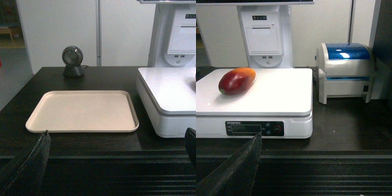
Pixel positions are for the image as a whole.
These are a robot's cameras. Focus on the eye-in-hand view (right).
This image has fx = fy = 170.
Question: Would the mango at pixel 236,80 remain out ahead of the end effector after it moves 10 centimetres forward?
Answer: Yes.

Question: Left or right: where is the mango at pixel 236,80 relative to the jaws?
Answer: left

